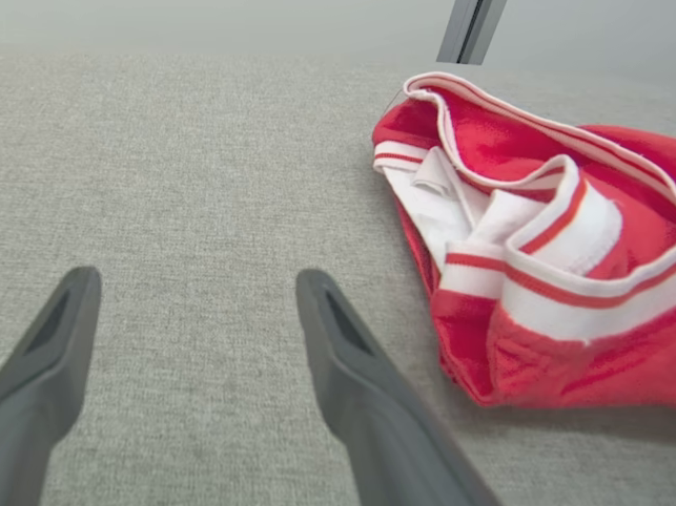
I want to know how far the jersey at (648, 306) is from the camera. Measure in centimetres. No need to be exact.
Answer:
The camera is 17 centimetres from the jersey at (648, 306).
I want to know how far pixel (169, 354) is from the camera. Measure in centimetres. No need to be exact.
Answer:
The camera is 17 centimetres from pixel (169, 354).
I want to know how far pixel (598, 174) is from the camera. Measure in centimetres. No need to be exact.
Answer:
The camera is 22 centimetres from pixel (598, 174).
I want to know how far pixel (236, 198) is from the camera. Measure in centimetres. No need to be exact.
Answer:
The camera is 24 centimetres from pixel (236, 198).
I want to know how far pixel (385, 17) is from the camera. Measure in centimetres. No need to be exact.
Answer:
The camera is 71 centimetres from pixel (385, 17).
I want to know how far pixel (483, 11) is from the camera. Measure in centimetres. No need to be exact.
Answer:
The camera is 75 centimetres from pixel (483, 11).
